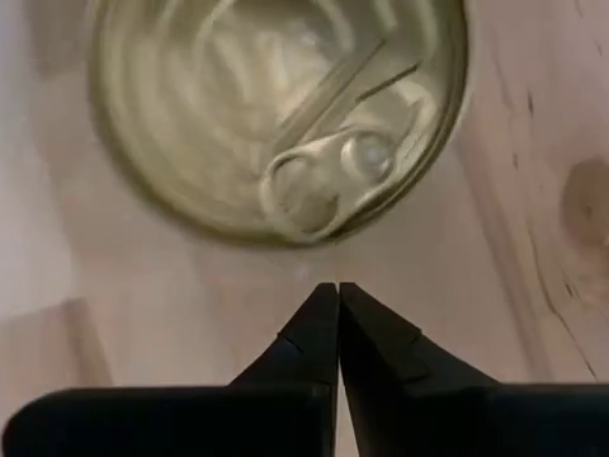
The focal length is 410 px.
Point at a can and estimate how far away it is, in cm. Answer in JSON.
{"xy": [283, 116], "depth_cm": 12.3}
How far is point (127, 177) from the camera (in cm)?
12.9
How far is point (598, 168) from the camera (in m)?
0.115
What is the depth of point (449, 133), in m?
0.119
